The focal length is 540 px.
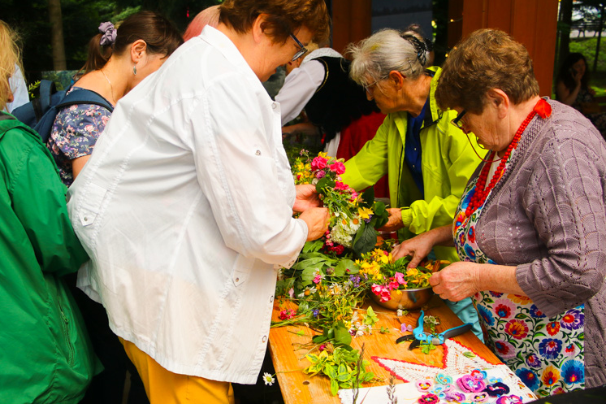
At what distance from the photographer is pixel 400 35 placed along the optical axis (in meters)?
2.62

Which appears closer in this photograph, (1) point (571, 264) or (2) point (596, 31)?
(1) point (571, 264)

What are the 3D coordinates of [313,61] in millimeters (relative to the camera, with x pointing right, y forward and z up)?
(71, 3768, 977)

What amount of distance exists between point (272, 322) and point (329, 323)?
0.22m

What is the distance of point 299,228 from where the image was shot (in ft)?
5.39

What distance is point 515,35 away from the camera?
135 inches

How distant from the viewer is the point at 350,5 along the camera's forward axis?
6106mm

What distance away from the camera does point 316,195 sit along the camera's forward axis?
7.96ft

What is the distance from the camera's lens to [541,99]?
1.80m

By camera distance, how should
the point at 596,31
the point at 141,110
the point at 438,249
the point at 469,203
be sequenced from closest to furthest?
the point at 141,110 → the point at 469,203 → the point at 438,249 → the point at 596,31

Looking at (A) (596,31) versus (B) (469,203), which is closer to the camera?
(B) (469,203)

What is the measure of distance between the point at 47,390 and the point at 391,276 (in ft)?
4.14

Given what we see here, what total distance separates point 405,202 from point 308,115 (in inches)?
51.1

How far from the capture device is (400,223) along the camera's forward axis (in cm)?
251

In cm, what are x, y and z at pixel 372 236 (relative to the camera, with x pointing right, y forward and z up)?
(29, 229, -14)

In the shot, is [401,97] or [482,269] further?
[401,97]

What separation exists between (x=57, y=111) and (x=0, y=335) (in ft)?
3.16

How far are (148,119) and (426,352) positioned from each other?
1139 mm

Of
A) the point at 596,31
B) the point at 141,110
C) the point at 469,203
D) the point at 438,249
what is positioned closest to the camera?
the point at 141,110

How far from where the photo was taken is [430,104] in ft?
8.29

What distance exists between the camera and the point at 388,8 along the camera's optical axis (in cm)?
587

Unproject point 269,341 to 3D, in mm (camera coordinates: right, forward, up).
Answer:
(-120, 1933, -499)

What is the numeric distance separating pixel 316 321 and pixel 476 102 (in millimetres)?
954
